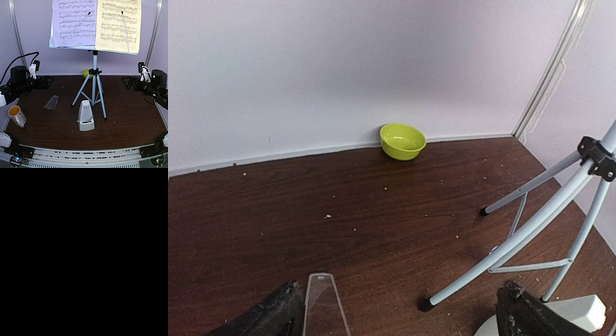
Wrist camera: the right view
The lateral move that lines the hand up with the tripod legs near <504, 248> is 12cm to the right.
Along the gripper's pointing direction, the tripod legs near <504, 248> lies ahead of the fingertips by 13cm.
